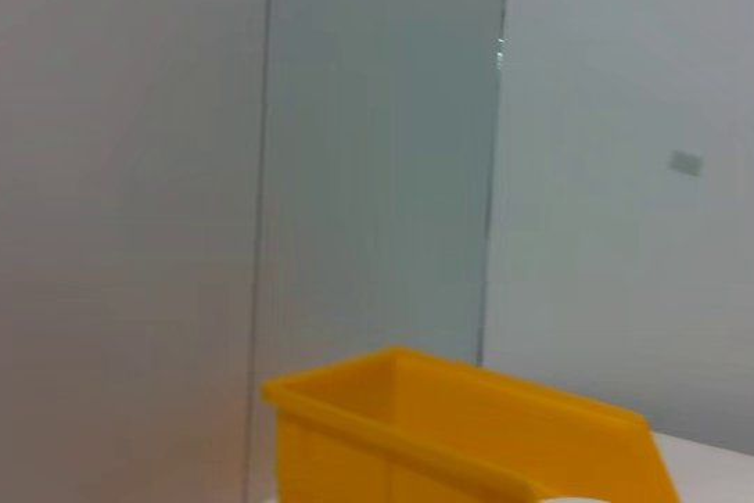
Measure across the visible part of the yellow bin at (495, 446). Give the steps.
Real size ~ 21.8 cm
Opposite edges: (277, 425), (646, 425)
Apparent size = 646 - 277 = 369 px
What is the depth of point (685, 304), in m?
0.887
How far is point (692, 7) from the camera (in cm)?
87.2
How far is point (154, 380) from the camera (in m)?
0.526
